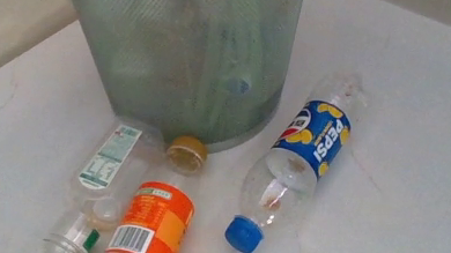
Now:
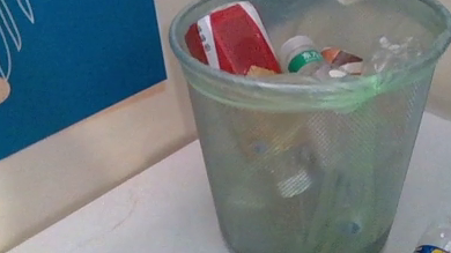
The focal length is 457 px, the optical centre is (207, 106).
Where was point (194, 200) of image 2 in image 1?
[82, 78]
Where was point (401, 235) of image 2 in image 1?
[293, 96]
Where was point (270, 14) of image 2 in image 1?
out of view
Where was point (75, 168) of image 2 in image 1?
out of view
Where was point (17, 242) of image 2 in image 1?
out of view
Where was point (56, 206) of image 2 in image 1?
out of view
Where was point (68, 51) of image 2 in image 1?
out of view
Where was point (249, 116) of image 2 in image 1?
out of view
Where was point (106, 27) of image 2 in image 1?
out of view
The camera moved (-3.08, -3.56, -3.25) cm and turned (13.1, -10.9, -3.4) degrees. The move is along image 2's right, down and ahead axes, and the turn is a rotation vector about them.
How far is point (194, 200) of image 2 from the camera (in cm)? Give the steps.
Same point in image 1: (82, 78)
Lens distortion: small
Corrected for the turn = (82, 78) rotated by (-13.1, 10.9, 3.4) degrees = (170, 178)
Shift in x = 170 - 194 = -24 px
Pixels from centre = 170 - 207 = -37 px
Depth = (focal length * move right - pixels from centre * move ahead) / shift = (457 * (-3.08) - (-37) * (-3.25)) / (-24) = (-1407.56 - 120.25) / (-24) = -1527.81 / (-24) = 63.7 cm
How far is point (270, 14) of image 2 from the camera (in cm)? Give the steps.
Same point in image 1: out of view, so can't triangulate
Depth by eye: about 55.3 cm
